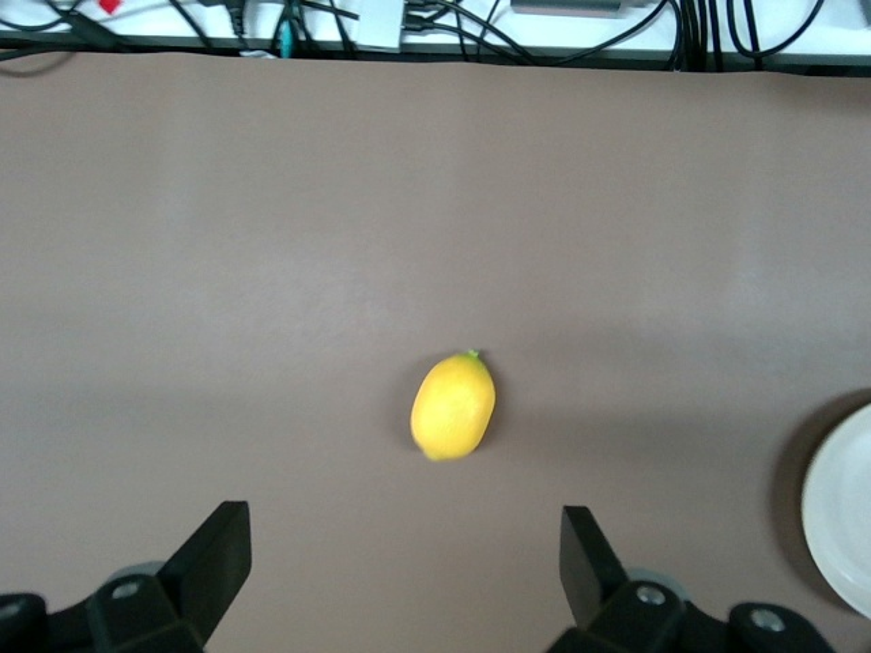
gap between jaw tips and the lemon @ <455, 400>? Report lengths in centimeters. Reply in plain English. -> Straight-line range from the fingertips to the lemon @ <455, 400>: 25 cm.
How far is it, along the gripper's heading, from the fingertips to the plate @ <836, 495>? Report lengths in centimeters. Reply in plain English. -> Along the tool axis, the plate @ <836, 495> sits beyond the tool tip by 26 cm.
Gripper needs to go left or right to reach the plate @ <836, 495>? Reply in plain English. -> To center on the plate @ <836, 495>, the arm must translate right.
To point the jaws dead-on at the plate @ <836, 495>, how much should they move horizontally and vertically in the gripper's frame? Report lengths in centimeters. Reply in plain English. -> In the end effector's frame, pointing the fingers straight at the plate @ <836, 495> calls for a shift of 34 cm to the right and 10 cm down.
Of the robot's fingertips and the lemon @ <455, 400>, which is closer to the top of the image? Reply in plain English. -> The lemon @ <455, 400> is closer to the top edge than the robot's fingertips.
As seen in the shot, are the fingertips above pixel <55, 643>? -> Yes.
